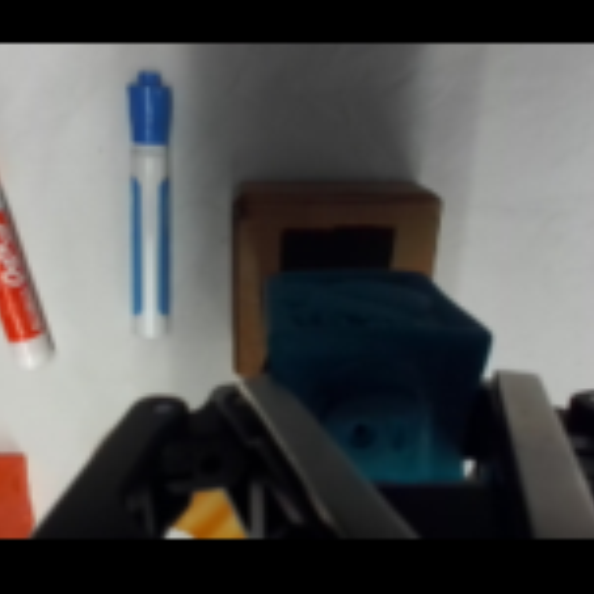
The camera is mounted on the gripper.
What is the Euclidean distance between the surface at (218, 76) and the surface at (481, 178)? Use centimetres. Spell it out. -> Fourteen centimetres.
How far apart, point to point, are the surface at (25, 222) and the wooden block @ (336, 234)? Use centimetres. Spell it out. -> Fifteen centimetres.
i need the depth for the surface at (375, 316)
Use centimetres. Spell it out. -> Thirteen centimetres.
